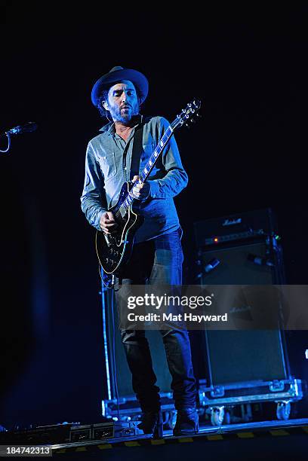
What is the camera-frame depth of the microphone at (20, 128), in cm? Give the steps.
Edges: (5, 134), (36, 125)
True size parallel to the image plane: about 23.1 cm
Apparent size = sqrt((36 - 5)^2 + (134 - 125)^2) = 32 px
Focal length: about 1260 px
Depth = focal length * true size / apparent size = 1260 * 23.1 / 32 = 909.6 cm
